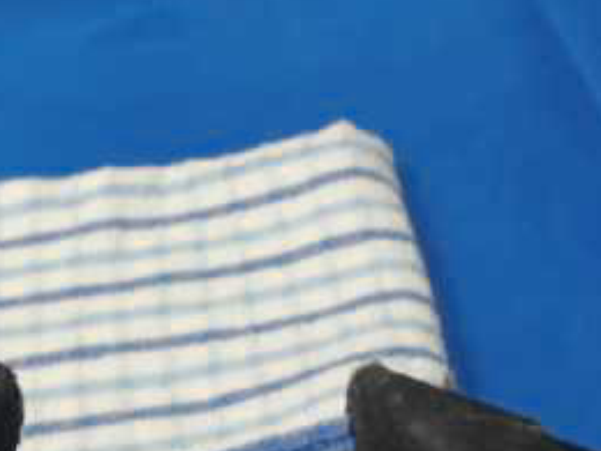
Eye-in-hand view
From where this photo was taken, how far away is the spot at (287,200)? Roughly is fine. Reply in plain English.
About 485 mm from the camera.
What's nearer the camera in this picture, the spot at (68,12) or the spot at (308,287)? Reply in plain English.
The nearer one is the spot at (308,287).
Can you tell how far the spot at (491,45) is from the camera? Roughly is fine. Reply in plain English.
That's 557 mm.
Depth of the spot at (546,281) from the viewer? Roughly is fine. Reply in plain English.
466 mm from the camera.
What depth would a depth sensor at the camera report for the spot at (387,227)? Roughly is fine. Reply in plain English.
Its depth is about 470 mm.
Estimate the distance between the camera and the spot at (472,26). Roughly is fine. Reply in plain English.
Approximately 566 mm.
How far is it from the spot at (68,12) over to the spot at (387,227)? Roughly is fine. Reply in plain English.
Roughly 184 mm.
